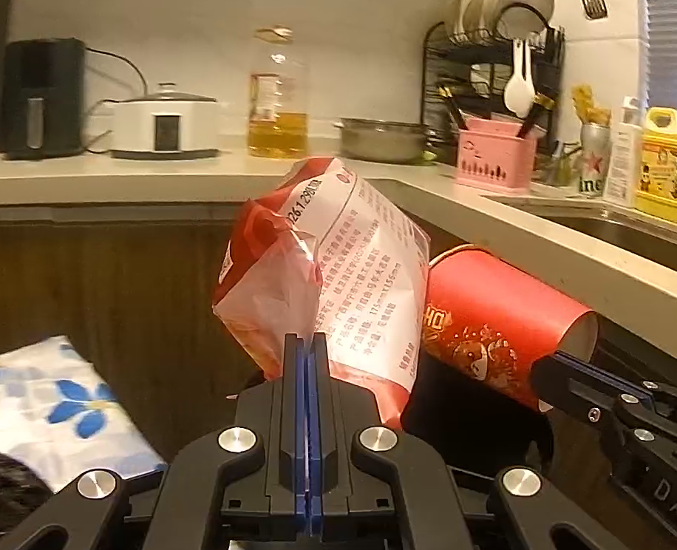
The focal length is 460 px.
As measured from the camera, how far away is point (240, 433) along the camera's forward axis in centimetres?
8.4

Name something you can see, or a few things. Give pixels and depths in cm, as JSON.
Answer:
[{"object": "stone countertop", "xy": [161, 181], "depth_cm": 72.3}, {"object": "steel bowl", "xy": [383, 137], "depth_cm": 115.6}, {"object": "white cooker", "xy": [165, 122], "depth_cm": 90.2}, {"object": "sink", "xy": [656, 236], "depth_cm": 71.7}, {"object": "oil bottle", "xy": [277, 96], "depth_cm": 105.7}, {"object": "pink utensil holder", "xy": [497, 155], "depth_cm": 80.7}]

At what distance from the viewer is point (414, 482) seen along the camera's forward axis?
7.3cm

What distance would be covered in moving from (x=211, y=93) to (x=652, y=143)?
1.135 meters

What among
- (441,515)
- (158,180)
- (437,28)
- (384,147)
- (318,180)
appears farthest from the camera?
(437,28)

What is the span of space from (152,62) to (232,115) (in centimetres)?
28.5

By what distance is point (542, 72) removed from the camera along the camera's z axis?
104.8cm

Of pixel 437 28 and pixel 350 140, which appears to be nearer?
pixel 350 140

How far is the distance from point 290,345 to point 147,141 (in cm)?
93.1

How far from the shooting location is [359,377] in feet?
0.420

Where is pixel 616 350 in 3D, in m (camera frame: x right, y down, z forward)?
(0.278, 0.080, 0.393)

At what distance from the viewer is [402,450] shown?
0.265ft

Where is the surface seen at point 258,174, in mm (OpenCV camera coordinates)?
(-139, -174, 774)

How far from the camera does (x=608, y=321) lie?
0.401m

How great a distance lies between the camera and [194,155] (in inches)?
38.33

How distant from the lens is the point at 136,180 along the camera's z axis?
0.708 m

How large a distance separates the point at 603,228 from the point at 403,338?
0.880 meters

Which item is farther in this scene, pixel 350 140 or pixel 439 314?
pixel 350 140
